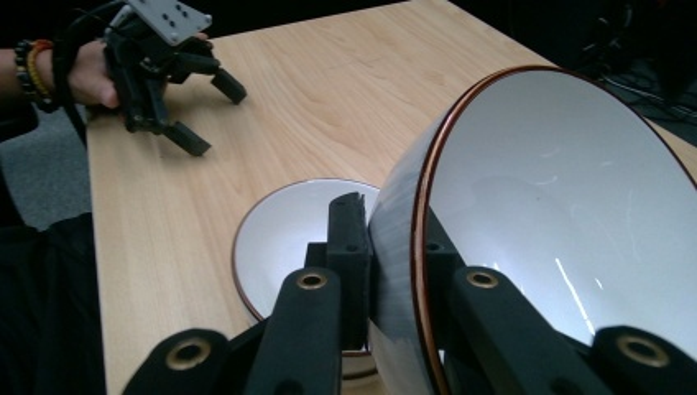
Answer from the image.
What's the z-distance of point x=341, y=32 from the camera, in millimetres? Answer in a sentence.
Along the camera's viewing axis, point x=341, y=32 is 557 mm out.
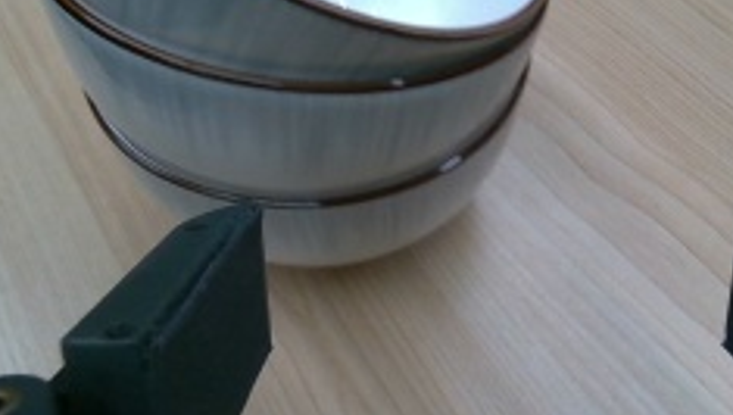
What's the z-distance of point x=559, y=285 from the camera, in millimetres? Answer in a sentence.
Along the camera's viewing axis, point x=559, y=285 is 205 mm out.
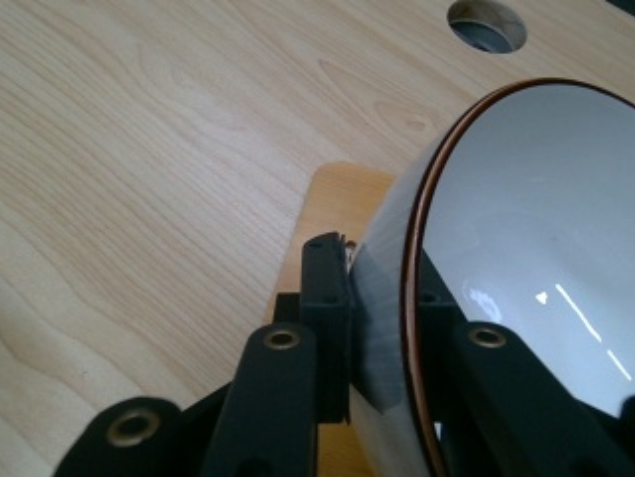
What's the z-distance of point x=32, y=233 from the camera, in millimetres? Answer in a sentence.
Along the camera's viewing axis, point x=32, y=233 is 170 mm out.
